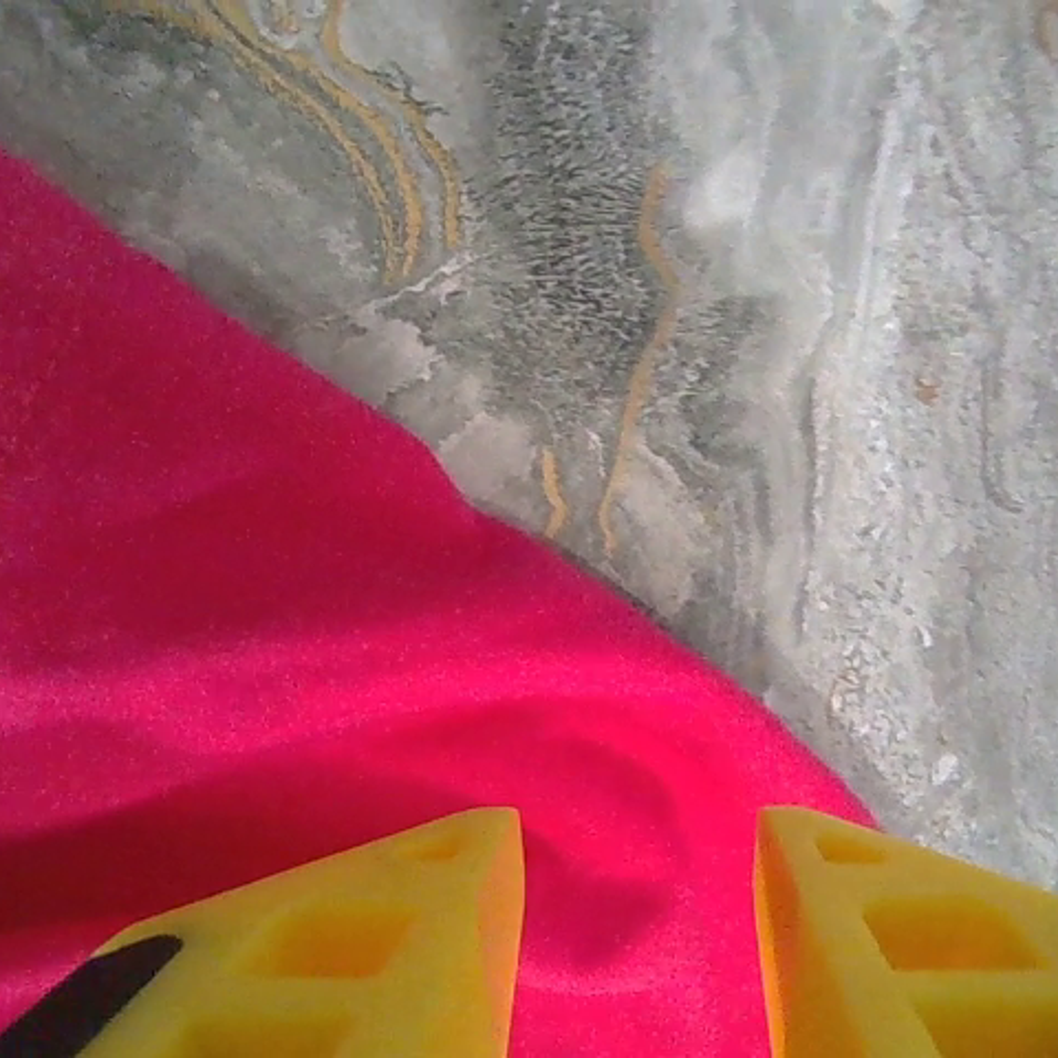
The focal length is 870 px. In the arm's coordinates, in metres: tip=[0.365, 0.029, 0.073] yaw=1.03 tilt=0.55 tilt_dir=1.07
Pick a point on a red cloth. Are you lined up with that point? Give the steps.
Red cloth: pixel (225, 644)
Where the gripper would land: (469, 650)
Gap right in the picture: about -0.032 m
Gap up in the picture: about 0.011 m
Picture right, in the arm's axes = (cos(yaw), sin(yaw)) = (cos(1.03), sin(1.03)) = (0.515, 0.857)
Picture up, in the arm's axes = (-sin(yaw), cos(yaw)) = (-0.857, 0.515)
Move = gap right * picture right + gap up * picture up = -0.032 * (0.515, 0.857) + 0.011 * (-0.857, 0.515) = (-0.026, -0.022) m
New position = tip + move = (0.365, 0.029) + (-0.026, -0.022) = (0.339, 0.007) m
Distance to move = sqrt((-0.026)^2 + (-0.022)^2) = 0.034 m
Lined up (within 0.02 m)? 0.034 >= 0.02, so no
